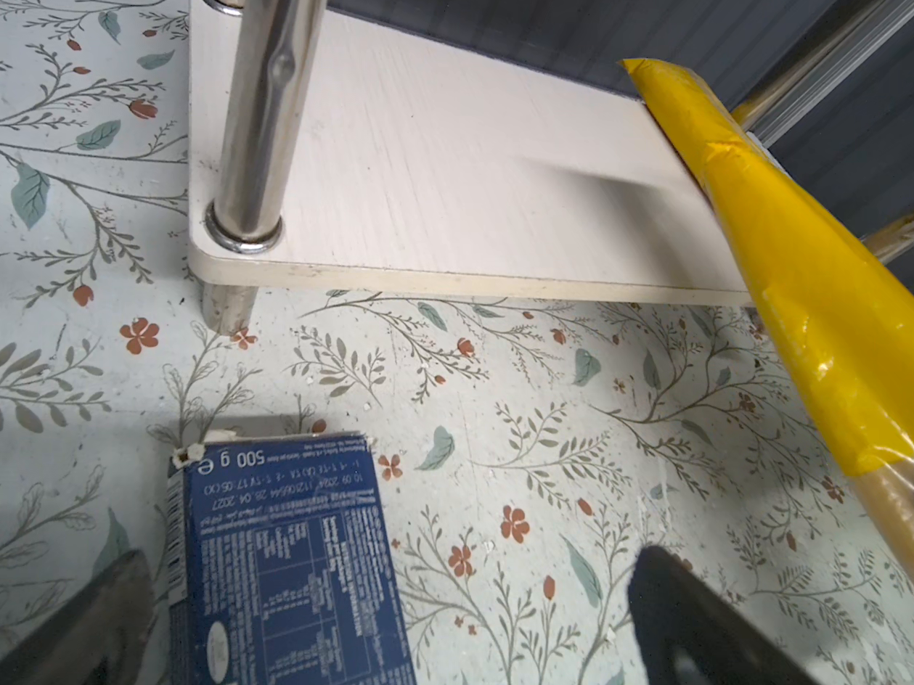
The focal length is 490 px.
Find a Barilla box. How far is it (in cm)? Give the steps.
Pixel: (291, 645)
Edge pixels: (169, 592), (394, 582)
Size in the image = √((394 - 169)² + (592 - 582)²) = 225 px
Real size ≈ 7.5 cm
Depth = focal length × real size / size in the image = 490 × 7.5 / 225 = 16.3 cm
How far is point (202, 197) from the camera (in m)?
0.196
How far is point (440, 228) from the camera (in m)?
0.241
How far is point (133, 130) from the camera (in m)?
0.286
